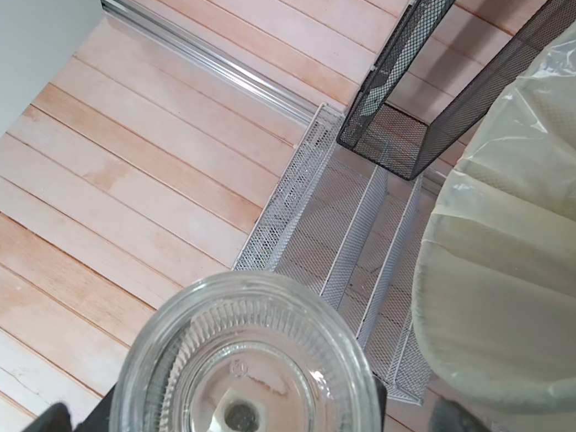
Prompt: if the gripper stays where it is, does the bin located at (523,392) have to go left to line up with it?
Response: yes

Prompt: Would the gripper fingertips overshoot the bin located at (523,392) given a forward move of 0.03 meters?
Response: no

